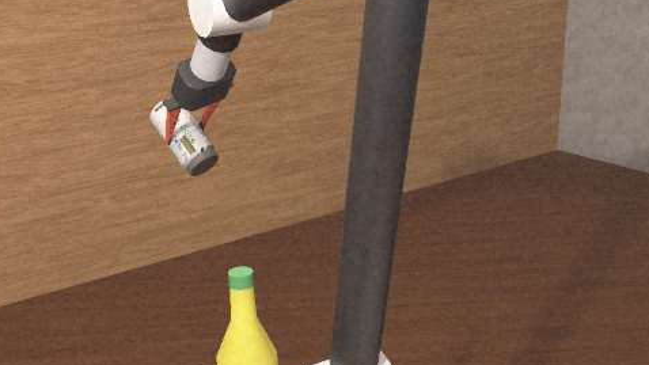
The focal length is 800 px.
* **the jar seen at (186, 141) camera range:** 138 cm
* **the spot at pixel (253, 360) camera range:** 96 cm
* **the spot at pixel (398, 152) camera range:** 89 cm
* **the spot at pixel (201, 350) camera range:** 267 cm
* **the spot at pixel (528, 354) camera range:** 259 cm
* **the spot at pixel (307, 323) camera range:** 283 cm
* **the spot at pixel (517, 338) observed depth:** 269 cm
